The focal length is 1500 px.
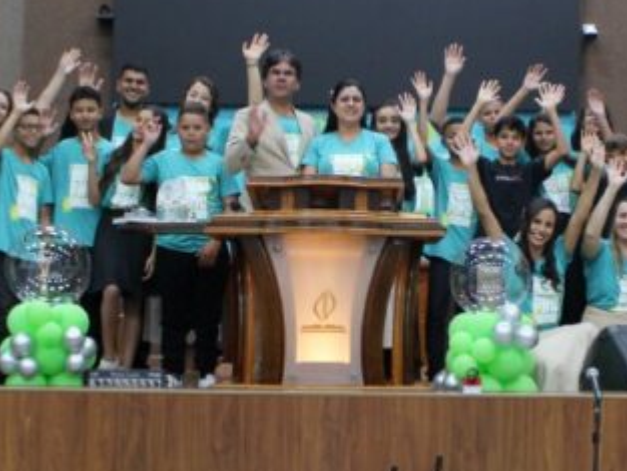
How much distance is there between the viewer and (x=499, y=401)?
5.11 meters

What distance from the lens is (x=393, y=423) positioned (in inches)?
200

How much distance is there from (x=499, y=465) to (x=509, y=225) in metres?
2.11

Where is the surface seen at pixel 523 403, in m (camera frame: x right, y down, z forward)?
(0.72, 0.58, 5.10)

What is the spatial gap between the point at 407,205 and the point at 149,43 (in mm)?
3060

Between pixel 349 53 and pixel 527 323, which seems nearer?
pixel 527 323

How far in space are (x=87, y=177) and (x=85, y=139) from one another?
0.59 feet

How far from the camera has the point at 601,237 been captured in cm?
649

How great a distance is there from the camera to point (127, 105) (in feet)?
24.3

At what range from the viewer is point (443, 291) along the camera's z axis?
6.88 meters

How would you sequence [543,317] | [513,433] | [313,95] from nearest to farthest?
[513,433] → [543,317] → [313,95]

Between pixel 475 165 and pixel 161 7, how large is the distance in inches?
140

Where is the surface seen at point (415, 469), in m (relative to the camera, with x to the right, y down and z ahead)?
(0.35, 0.80, 5.08)

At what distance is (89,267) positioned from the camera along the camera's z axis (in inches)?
245

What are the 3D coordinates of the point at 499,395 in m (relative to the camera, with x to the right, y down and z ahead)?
(0.64, 0.55, 5.13)

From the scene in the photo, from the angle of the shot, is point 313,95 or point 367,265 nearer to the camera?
point 367,265

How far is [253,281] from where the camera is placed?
5.93 m

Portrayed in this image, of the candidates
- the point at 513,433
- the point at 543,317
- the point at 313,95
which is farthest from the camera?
the point at 313,95

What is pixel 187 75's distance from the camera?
9647mm

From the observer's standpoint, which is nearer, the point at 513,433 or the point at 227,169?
the point at 513,433

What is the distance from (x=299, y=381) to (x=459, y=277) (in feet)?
2.39

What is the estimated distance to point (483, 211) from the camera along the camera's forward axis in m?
6.80

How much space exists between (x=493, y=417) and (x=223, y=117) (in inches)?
191
